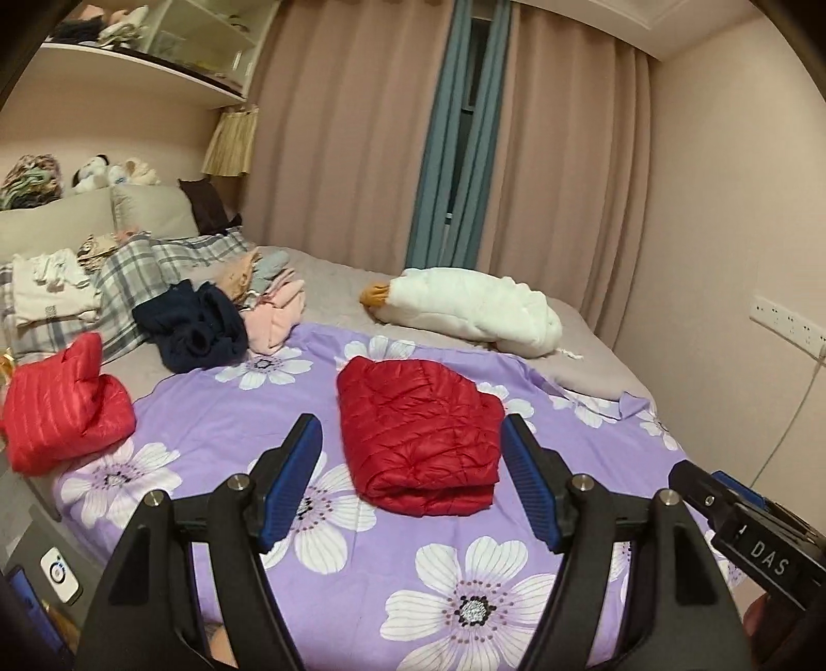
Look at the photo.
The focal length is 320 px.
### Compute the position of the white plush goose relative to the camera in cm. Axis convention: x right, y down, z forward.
(15.4, -7.0, 84.1)

